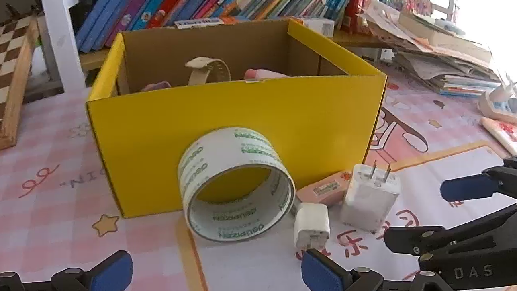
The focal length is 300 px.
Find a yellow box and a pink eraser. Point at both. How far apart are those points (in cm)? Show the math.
Yellow box: at (237, 113), depth ≈ 21.2 cm
Pink eraser: at (323, 187), depth ≈ 26.0 cm
Difference across the image ≈ 9.8 cm
Depth difference = 26.0 − 21.2 = 4.8 cm
Distance = √(difference across the image² + depth difference²) = √(9.8² + 4.8²) = 10.9 cm
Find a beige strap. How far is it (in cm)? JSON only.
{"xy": [207, 73], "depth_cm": 31.6}
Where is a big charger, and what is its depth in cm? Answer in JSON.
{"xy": [370, 196], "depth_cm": 22.0}
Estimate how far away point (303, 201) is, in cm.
25.2
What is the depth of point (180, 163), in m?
0.224
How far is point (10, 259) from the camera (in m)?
0.225
